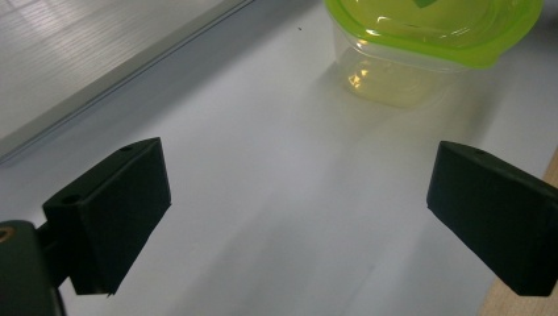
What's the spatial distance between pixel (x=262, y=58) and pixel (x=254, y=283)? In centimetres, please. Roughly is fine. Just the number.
15

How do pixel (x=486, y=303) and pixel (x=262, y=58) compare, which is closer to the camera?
pixel (x=486, y=303)

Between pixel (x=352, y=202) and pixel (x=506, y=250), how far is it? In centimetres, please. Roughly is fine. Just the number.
9

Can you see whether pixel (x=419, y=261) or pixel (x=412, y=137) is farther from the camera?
pixel (x=412, y=137)

